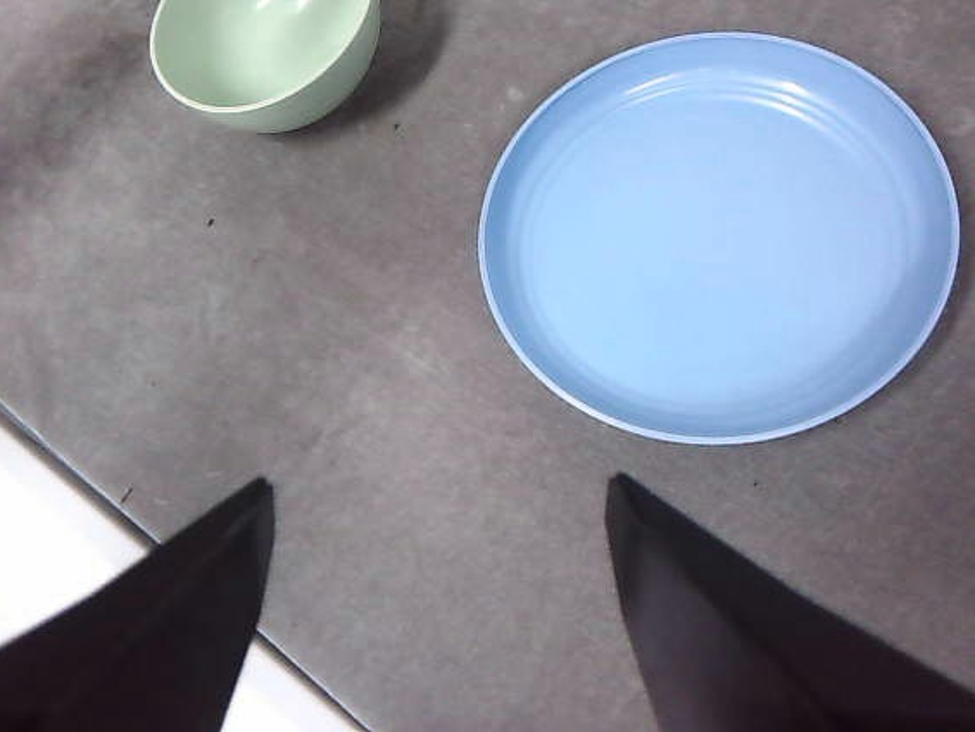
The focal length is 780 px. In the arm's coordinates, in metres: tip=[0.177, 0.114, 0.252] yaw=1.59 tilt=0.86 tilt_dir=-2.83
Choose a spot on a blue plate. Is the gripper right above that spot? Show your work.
Blue plate: pixel (720, 221)
Going straight down, the gripper lands at: (611, 618)
Gap right in the picture: about 0.067 m
Gap up in the picture: about 0.172 m
Picture right, in the arm's axes = (cos(yaw), sin(yaw)) = (cos(1.59), sin(1.59)) = (-0.019, 1.000)
Picture up, in the arm's axes = (-sin(yaw), cos(yaw)) = (-1.000, -0.019)
Move = gap right * picture right + gap up * picture up = 0.067 * (-0.019, 1.000) + 0.172 * (-1.000, -0.019) = (-0.173, 0.064) m
New position = tip + move = (0.177, 0.114) + (-0.173, 0.064) = (0.004, 0.178) m
Length of the move = sqrt((-0.173)^2 + 0.064^2) = 0.184 m
Lined up (within 0.02 m)? 0.184 >= 0.02, so no
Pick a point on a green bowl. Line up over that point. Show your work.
Green bowl: pixel (268, 23)
Going straight down, the gripper lands at: (611, 618)
Gap right in the picture: about -0.177 m
Gap up in the picture: about 0.349 m
Picture right, in the arm's axes = (cos(yaw), sin(yaw)) = (cos(1.59), sin(1.59)) = (-0.019, 1.000)
Picture up, in the arm's axes = (-sin(yaw), cos(yaw)) = (-1.000, -0.019)
Move = gap right * picture right + gap up * picture up = -0.177 * (-0.019, 1.000) + 0.349 * (-1.000, -0.019) = (-0.346, -0.184) m
New position = tip + move = (0.177, 0.114) + (-0.346, -0.184) = (-0.169, -0.070) m
Length of the move = sqrt((-0.346)^2 + (-0.184)^2) = 0.392 m
Lined up before moving (within 0.02 m)? 0.392 >= 0.02, so no
